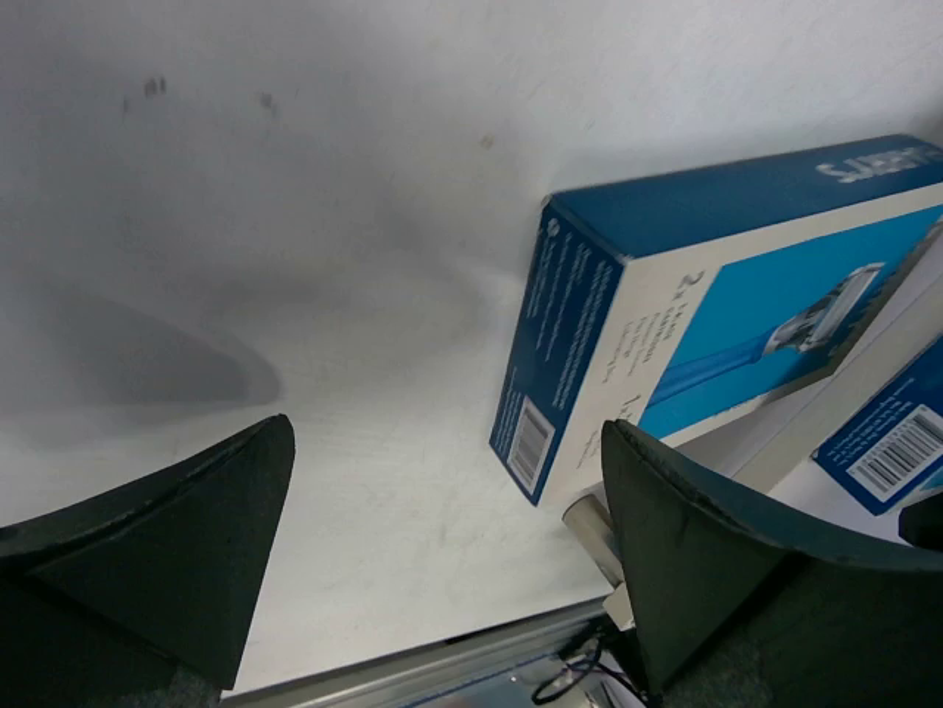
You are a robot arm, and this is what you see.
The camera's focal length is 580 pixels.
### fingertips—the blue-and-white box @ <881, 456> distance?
I estimate 192 millimeters.

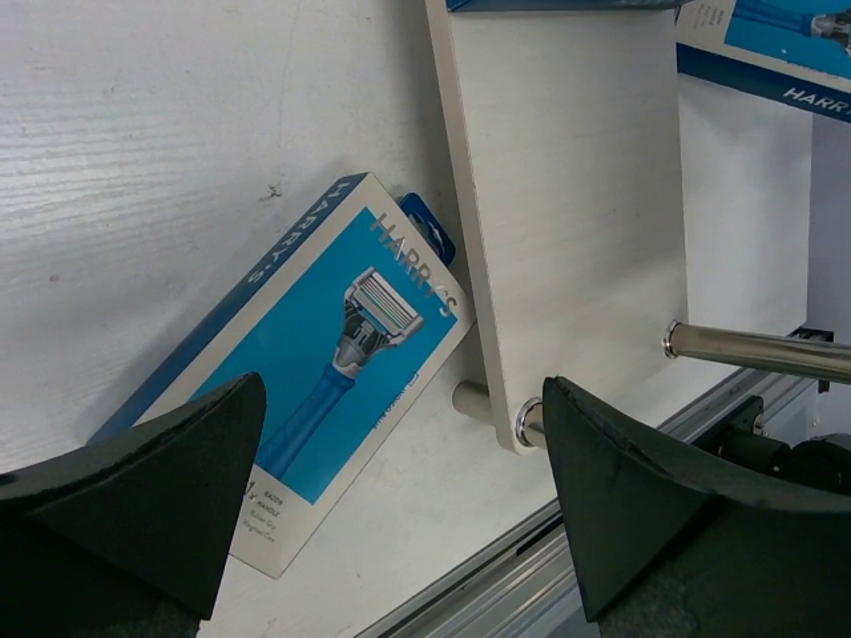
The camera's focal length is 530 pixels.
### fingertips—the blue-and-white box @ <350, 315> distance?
I estimate 130 millimeters.

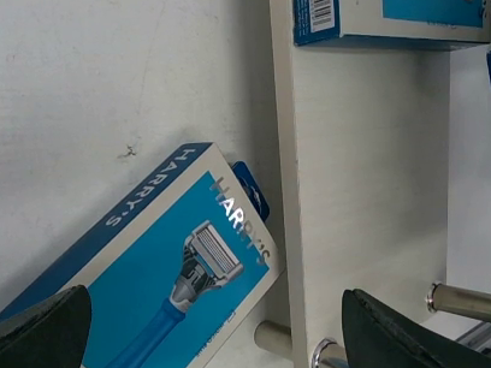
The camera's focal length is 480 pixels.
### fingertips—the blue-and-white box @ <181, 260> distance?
I estimate 143 millimeters.

